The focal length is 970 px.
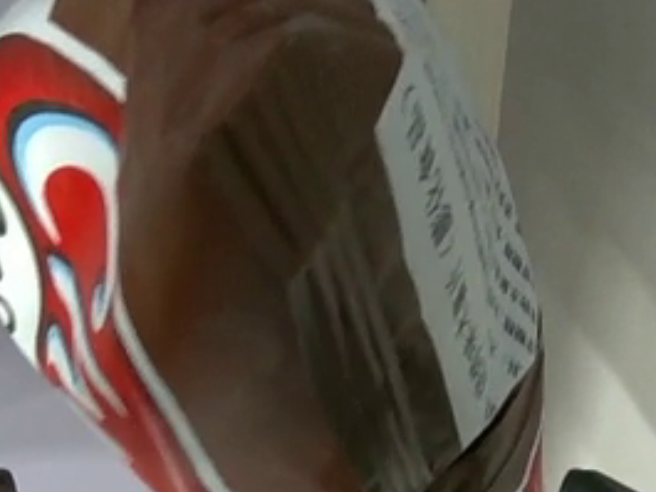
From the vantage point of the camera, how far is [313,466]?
13.1 cm

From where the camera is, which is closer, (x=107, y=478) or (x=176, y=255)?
(x=176, y=255)

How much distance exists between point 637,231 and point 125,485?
1.892 feet

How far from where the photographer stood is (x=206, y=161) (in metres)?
0.112

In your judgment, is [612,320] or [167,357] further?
[612,320]

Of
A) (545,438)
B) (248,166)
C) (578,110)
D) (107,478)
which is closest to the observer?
(248,166)

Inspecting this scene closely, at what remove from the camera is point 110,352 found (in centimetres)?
12.7

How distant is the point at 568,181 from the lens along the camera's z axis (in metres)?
0.269

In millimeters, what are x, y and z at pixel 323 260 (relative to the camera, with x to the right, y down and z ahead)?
(-1, 2, 119)

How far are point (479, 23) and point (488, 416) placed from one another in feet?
0.206

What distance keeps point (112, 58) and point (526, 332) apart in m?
0.072

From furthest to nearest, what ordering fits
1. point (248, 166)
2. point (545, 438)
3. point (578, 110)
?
1. point (545, 438)
2. point (578, 110)
3. point (248, 166)

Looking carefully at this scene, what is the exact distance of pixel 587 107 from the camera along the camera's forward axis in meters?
0.249

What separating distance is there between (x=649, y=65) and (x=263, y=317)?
13.5 centimetres

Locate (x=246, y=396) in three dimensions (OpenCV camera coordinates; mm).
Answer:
(-11, 20, 125)

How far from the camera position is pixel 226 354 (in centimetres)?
12.2

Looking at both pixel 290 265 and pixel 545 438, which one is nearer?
pixel 290 265

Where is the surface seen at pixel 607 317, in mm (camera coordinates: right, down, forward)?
(76, 20, 265)

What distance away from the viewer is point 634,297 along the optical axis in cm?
24.9

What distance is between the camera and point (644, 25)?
8.55 inches

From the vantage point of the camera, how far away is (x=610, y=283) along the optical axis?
0.259 metres

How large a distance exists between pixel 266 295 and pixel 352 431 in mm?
24

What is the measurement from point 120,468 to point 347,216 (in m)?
0.642
